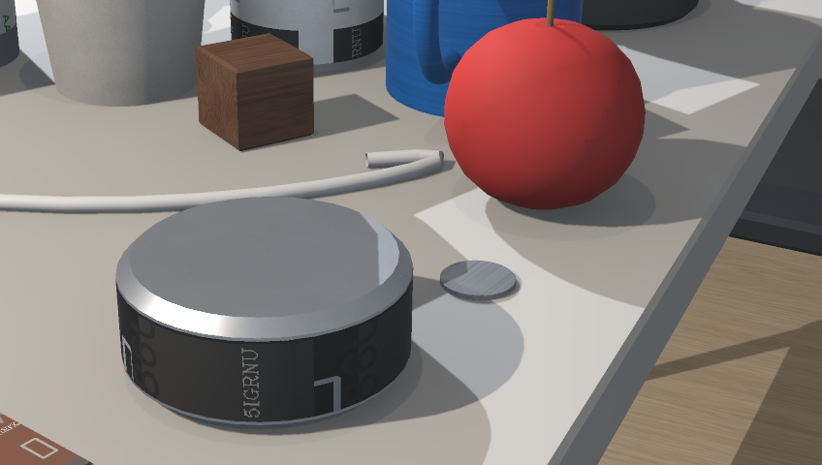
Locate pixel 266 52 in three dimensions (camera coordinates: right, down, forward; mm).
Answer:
(-58, -72, 573)

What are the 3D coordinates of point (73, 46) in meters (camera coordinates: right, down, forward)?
(-0.141, -0.078, 0.601)

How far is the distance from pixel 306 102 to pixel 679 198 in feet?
0.502

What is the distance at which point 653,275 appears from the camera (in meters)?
0.481

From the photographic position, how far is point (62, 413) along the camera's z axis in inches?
15.73

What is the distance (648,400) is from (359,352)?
61.23 inches

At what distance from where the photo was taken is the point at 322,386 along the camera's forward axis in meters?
0.388

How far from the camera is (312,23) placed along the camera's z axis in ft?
2.097

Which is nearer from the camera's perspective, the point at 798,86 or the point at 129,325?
the point at 129,325

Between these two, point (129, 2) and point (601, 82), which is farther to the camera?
point (129, 2)

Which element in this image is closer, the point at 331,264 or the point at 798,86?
the point at 331,264

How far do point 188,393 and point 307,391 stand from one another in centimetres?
3.2

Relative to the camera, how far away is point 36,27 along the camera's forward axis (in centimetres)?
70.6

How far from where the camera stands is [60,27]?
59.9 centimetres

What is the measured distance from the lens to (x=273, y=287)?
0.394 metres

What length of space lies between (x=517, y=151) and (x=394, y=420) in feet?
0.422

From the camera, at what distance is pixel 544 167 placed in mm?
492

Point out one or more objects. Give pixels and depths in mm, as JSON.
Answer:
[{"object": "coin", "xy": [478, 280], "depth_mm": 471}, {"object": "can", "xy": [265, 311], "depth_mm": 382}]
